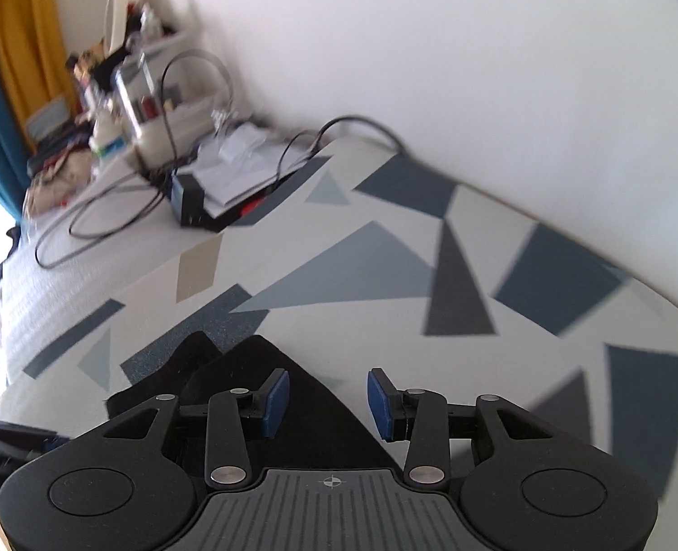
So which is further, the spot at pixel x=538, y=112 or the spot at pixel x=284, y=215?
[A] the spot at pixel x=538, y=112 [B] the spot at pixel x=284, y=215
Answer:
B
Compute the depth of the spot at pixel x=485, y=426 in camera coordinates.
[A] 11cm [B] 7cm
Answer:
B
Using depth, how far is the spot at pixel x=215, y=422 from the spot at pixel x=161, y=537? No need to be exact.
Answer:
4cm
